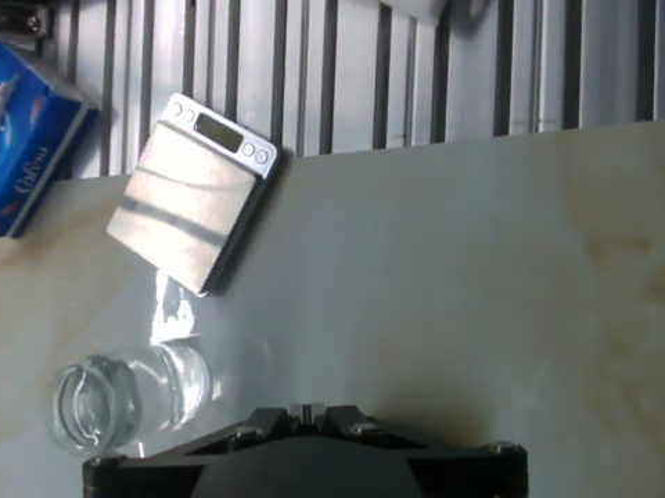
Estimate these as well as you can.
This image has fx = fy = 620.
1. The spot at (61, 318) from the spot at (211, 148), distance (m)?
0.207 m
2. If I drew a straight line from the spot at (148, 441) to the spot at (72, 411), how long would it be (m)?
0.102 m
3. Quick one: depth of the spot at (323, 118) (m)?
0.446 m
4. Which has more distance from the camera: the spot at (72, 411) or the spot at (148, 441)?
The spot at (148, 441)
5. How far is the spot at (61, 318) beyond the spot at (463, 220) as seen from the camera (m)?
0.127 m
